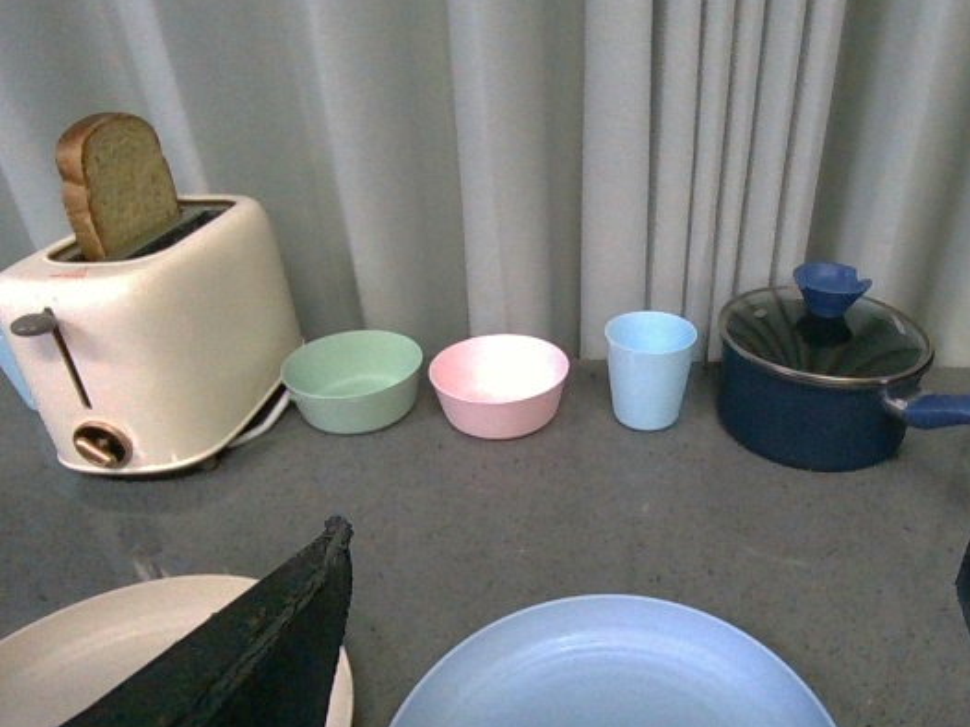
Q1. Robot, how far forward along the gripper's pointing direction is the beige plate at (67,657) from your fingertips, in cm? No need to be exact. Answer in a sentence.
A1. The forward distance from the fingertips along the gripper's axis to the beige plate is 19 centimetres.

Q2. Does the beige plate lie left or right of the jaws? Answer in a sentence.
A2. With respect to the fingers, the beige plate is located on the left.

Q3. Does the robot need to move its hand up or down, as its camera sees things, to point at the beige plate? Answer in a sentence.
A3. To be aimed dead at the beige plate, I should move in my camera view down.

